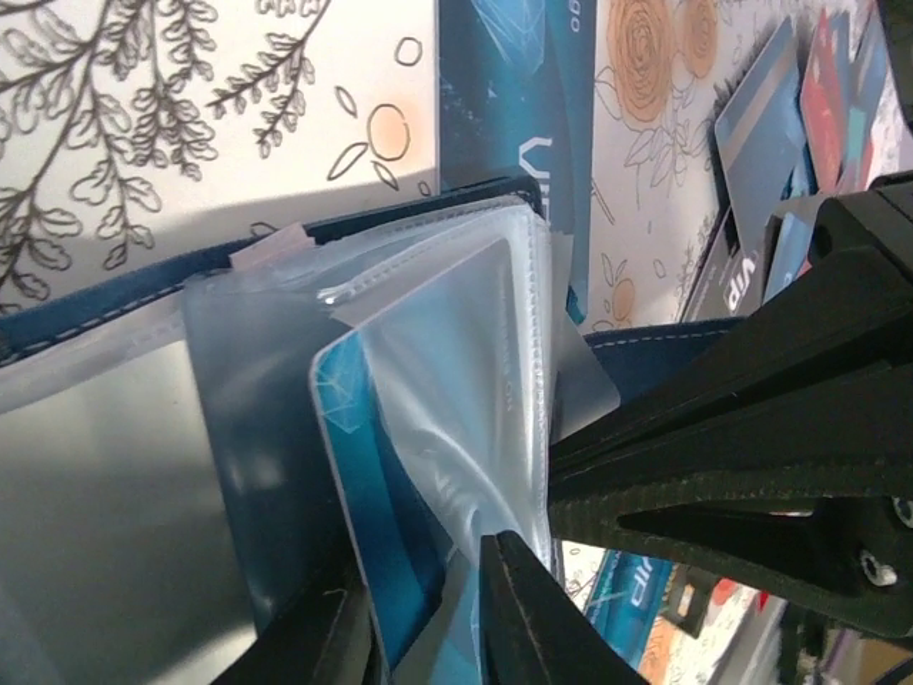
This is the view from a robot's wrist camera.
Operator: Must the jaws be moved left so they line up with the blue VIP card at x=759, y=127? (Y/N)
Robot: N
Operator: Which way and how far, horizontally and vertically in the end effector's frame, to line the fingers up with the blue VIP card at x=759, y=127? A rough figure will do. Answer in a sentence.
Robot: To line the gripper up with the blue VIP card at x=759, y=127 in its own frame, it should move 12 centimeters to the right and 5 centimeters up.
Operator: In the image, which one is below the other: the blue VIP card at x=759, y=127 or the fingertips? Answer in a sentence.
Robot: The fingertips appear below the blue VIP card at x=759, y=127 in the image.
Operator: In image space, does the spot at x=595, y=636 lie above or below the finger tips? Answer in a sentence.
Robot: The spot at x=595, y=636 appears below the finger tips in the image.
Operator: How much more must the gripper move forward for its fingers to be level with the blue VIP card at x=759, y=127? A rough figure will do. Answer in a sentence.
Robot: Only counting the approach direction, the blue VIP card at x=759, y=127 is forward of the fingertip plane by 16 centimeters.
